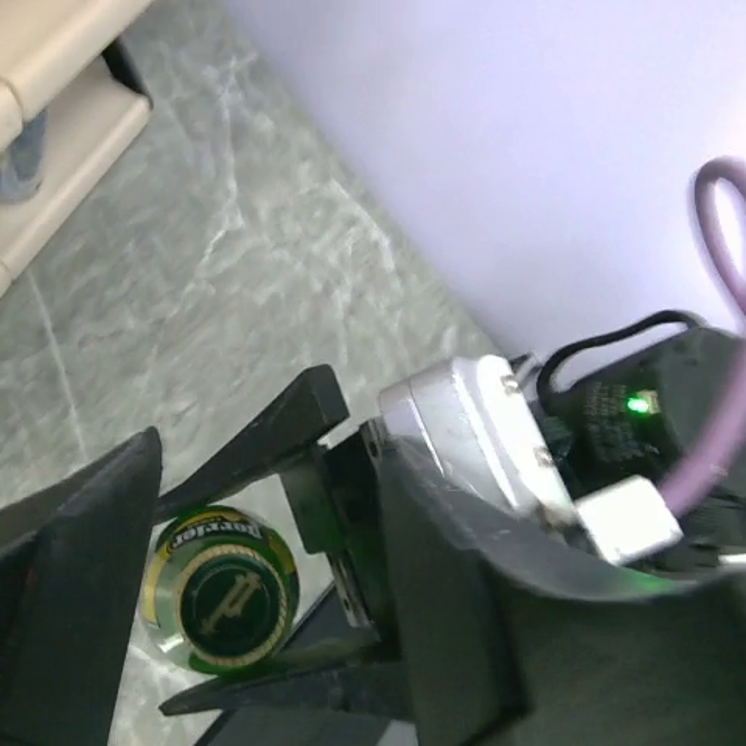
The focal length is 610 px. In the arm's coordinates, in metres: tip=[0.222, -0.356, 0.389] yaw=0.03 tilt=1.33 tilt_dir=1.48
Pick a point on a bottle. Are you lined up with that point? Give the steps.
Bottle: pixel (219, 602)
Spot straight below the gripper: (62, 576)
Offset right in the image ≈ 0.021 m
Offset up in the image ≈ -0.031 m
Image right, in the arm's axes = (cos(yaw), sin(yaw)) = (cos(0.03), sin(0.03)) = (1.000, 0.030)
Image up, in the arm's axes = (-sin(yaw), cos(yaw)) = (-0.030, 1.000)
Move = offset right * image right + offset up * image up = 0.021 * (1.000, 0.030) + (-0.031) * (-0.030, 1.000) = (0.022, -0.030) m
Goal = tip + move = (0.222, -0.356) + (0.022, -0.030) = (0.244, -0.386) m
Length of the move = sqrt(0.022^2 + (-0.030)^2) = 0.037 m
Lined up (within 0.02 m)? 0.037 >= 0.02, so no
